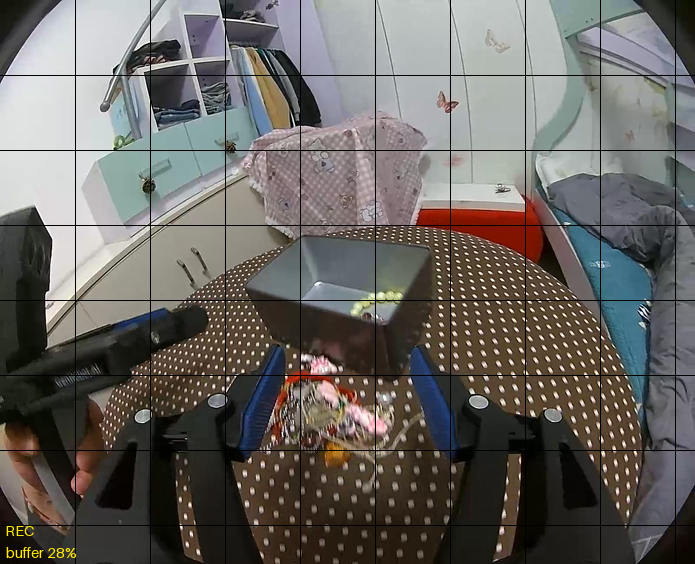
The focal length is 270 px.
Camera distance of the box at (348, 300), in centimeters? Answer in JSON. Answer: {"estimate_cm": 28}
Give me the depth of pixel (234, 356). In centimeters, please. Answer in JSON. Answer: {"estimate_cm": 25}
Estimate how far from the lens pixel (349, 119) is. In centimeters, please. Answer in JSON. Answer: {"estimate_cm": 130}
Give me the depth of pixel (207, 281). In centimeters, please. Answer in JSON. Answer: {"estimate_cm": 84}
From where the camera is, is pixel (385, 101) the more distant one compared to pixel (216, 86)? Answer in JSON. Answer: {"estimate": true}
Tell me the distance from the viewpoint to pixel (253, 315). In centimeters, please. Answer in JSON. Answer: {"estimate_cm": 30}
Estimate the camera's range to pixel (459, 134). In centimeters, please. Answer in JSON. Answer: {"estimate_cm": 121}
